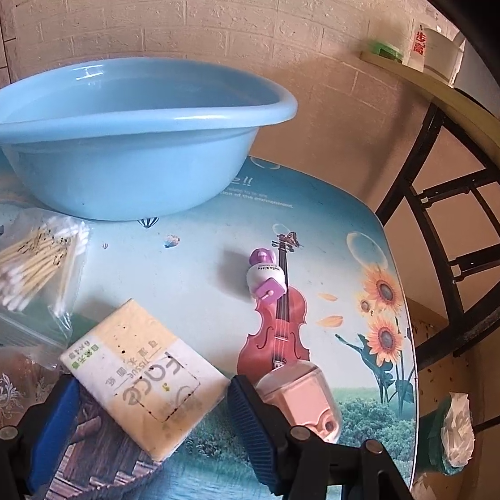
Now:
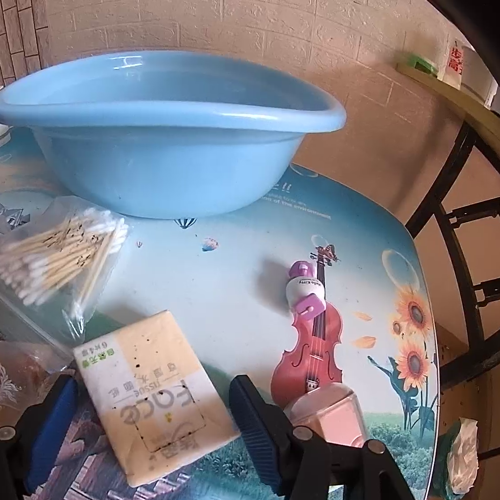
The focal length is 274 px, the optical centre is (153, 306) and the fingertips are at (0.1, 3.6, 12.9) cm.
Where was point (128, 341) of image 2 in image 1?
[107, 334]
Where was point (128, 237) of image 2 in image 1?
[90, 238]
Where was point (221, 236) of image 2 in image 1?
[182, 232]
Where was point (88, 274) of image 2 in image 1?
[61, 276]
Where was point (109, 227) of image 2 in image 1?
[73, 230]
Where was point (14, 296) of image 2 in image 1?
out of view
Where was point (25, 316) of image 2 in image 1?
[13, 320]
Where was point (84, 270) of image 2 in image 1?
[58, 272]
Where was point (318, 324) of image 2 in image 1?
[281, 307]
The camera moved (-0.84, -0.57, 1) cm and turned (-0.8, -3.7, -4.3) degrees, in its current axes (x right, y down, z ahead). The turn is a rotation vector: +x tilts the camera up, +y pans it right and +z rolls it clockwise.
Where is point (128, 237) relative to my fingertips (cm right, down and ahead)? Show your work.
Match in image 1: (90, 238)
Lens distortion: too large to triangulate
Estimated depth ~ 17.5 cm
Right of the camera = (x - centre x) * depth / focal length = (128 - 153) * 17.5 / 274 = -1.6 cm
Down from the camera = (y - centre y) * depth / focal length = (237 - 306) * 17.5 / 274 = -4.4 cm
From the fingertips = (right, down, depth) - fingertips = (-1.6, -4.4, 17.5) - (0.1, 3.6, 12.9) = (-1.7, -8.0, 4.6) cm
Would the fingertips close on that exact spot? no
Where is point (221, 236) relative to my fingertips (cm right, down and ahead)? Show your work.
Match in image 1: (182, 232)
Lens distortion: too large to triangulate
Estimated depth ~ 17.4 cm
Right of the camera ~ 4.5 cm
Down from the camera ~ -4.7 cm
From the fingertips = (right, down, depth) - fingertips = (4.5, -4.7, 17.4) - (0.1, 3.6, 12.9) = (4.4, -8.3, 4.5) cm
Would the fingertips close on that exact spot? no
